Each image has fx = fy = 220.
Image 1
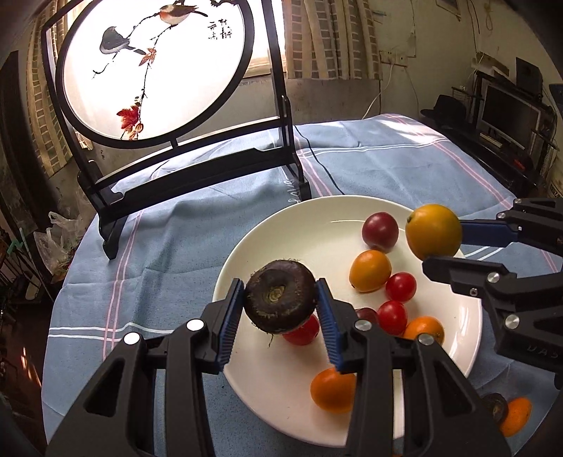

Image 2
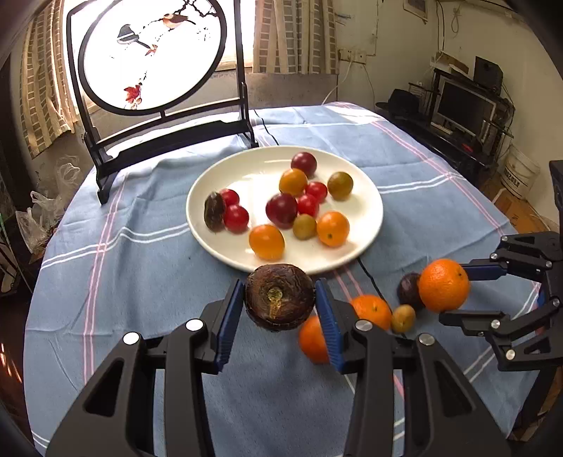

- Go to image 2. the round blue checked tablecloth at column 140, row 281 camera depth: 21.3 centimeters
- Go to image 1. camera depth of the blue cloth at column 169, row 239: 27.7 centimeters
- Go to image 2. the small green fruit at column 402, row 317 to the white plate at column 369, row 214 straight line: 13.7 centimeters
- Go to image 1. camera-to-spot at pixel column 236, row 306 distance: 10.0 centimeters
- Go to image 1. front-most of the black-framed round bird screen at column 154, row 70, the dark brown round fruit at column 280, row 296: the dark brown round fruit
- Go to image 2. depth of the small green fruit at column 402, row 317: 16.4 centimeters
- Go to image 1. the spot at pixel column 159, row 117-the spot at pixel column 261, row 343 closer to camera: the spot at pixel column 261, row 343
